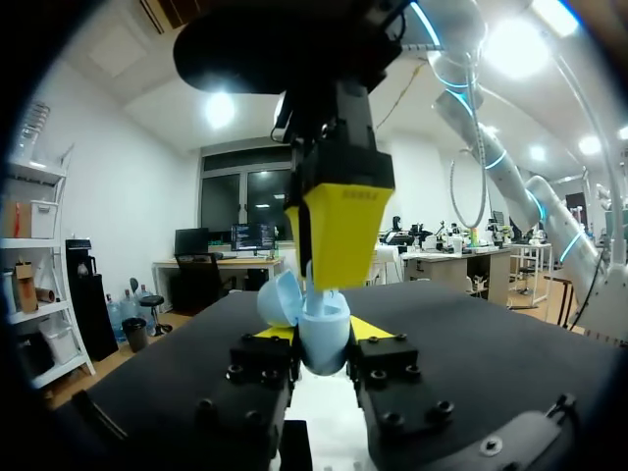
the light blue earbud case at pixel (325, 325) camera distance (meters): 0.075
closer to viewer pixel (404, 165) vs pixel (331, 307): pixel (331, 307)
pixel (370, 202) z distance from camera (meters): 0.061
farther of pixel (407, 168) and pixel (187, 365): pixel (407, 168)
nearest to cam (pixel (417, 273)|pixel (204, 197)): pixel (417, 273)
spatial distance the light blue earbud case at pixel (325, 325) to pixel (404, 165) (meters): 3.010
